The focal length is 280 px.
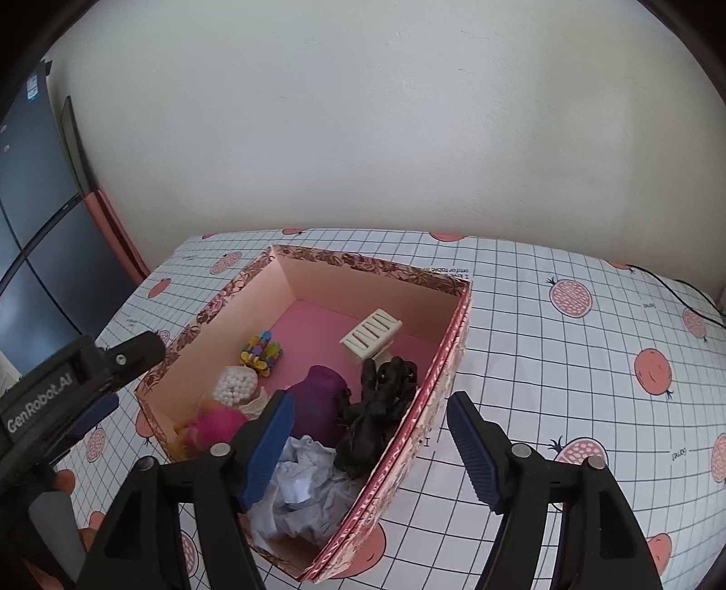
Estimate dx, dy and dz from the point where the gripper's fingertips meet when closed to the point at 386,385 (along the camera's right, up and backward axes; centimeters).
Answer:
(1.7, -2.1, -7.2)

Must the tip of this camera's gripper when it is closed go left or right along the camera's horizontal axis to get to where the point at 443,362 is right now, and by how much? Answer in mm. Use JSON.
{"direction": "right", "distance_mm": 55}

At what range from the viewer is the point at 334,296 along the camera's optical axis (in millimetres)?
318

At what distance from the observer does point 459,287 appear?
0.230m

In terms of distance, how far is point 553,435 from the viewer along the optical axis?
195mm

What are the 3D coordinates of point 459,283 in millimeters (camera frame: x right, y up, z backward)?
(83, 20, -227)

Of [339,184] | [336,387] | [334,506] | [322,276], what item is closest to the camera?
[334,506]

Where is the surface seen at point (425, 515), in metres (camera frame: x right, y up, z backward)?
(0.050, -0.165, -0.173)

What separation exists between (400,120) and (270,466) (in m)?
0.439

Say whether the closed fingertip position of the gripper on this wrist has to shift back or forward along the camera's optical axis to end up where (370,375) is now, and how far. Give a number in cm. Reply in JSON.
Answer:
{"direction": "forward", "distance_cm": 8.3}

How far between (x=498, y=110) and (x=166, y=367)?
0.525 meters

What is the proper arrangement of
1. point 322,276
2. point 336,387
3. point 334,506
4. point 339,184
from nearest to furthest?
point 334,506, point 336,387, point 322,276, point 339,184

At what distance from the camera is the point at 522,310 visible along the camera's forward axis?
315mm

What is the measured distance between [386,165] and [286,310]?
27.5 centimetres

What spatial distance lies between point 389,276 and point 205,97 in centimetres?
54.6

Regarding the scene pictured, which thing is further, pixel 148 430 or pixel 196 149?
pixel 196 149

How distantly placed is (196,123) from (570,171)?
0.719m

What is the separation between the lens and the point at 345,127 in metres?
0.380

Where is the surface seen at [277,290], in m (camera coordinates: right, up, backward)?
(-0.106, 0.022, -0.335)

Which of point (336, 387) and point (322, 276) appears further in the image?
point (322, 276)

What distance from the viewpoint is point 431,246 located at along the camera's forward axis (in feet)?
1.436

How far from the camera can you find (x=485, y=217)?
0.409 meters

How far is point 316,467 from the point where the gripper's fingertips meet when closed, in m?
0.077

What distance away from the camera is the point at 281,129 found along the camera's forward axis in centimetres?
40.8

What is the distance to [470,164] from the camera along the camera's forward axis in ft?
1.189

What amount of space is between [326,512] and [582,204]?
0.511 m

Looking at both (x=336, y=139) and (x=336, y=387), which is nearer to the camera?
(x=336, y=387)
